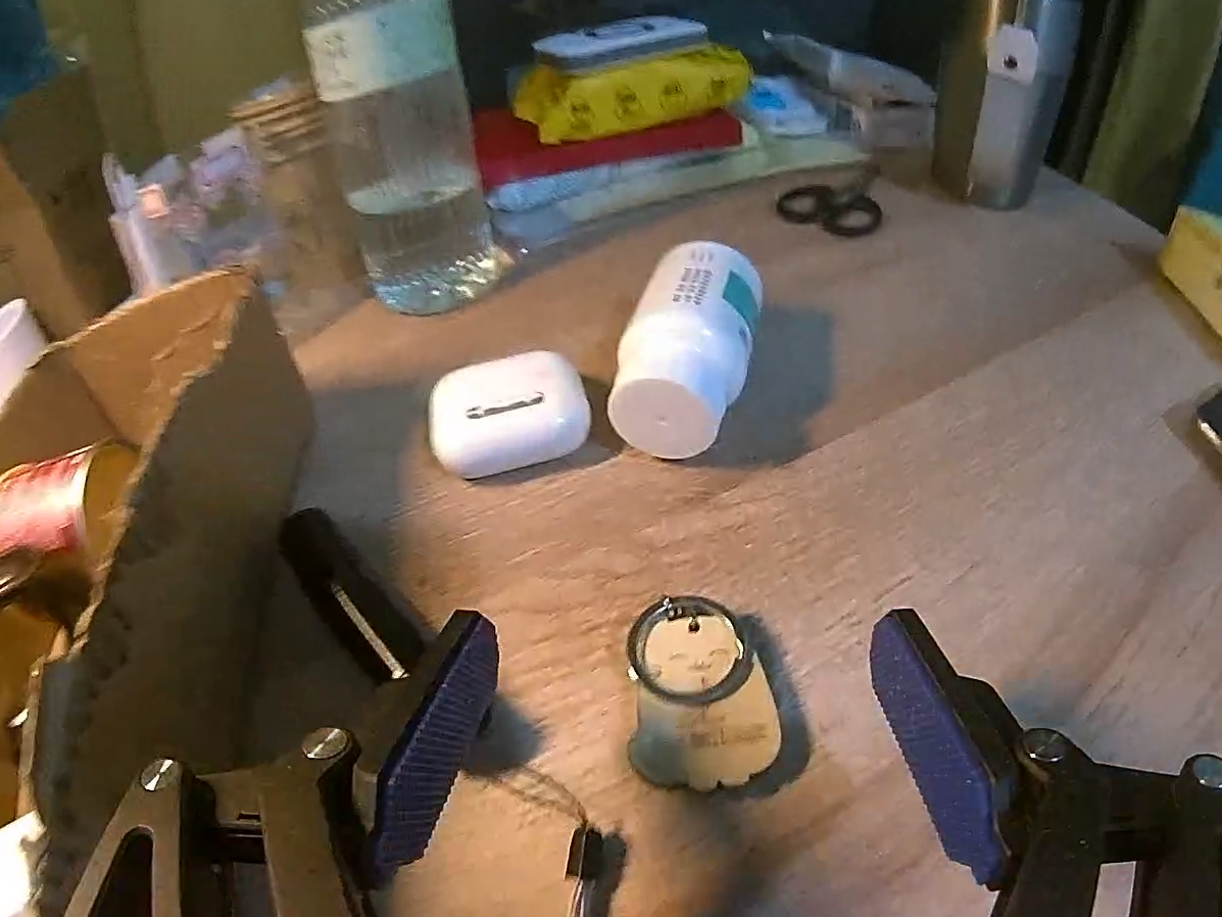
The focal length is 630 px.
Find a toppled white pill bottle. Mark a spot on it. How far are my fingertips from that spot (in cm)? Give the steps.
Where the fingertips would meet: at (688, 622), depth ≈ 12.9 cm
Toppled white pill bottle: at (689, 340), depth ≈ 18.5 cm
Forward = object depth − fingertip depth = 18.5 − 12.9 = 5.6 cm
Right of the fingertips ≈ 0.1 cm
Down from the fingertips ≈ -6.8 cm
Straight-line distance = √(forward² + right² + down²) = √(5.6² + 0.1² + (-6.8)²) = 8.8 cm
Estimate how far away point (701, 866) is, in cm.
11.9
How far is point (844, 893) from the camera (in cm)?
11.2
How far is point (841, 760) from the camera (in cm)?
13.6
